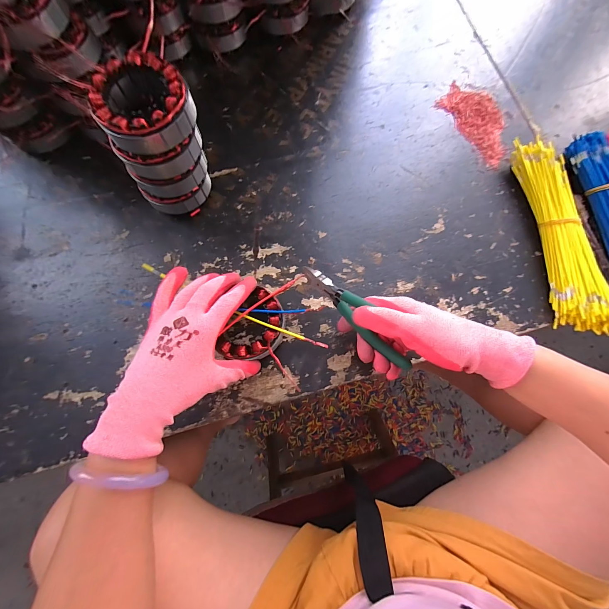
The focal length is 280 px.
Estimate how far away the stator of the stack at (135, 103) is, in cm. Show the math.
Opposite edges: (88, 101), (194, 102)
Actual size ≈ 10.2 cm
Size in pixels = √((194 − 88)² + (102 − 101)²) = 106 px
Depth = focal length × actual size ÷ size in pixels = 280 × 10.2 ÷ 106 = 26.9 cm
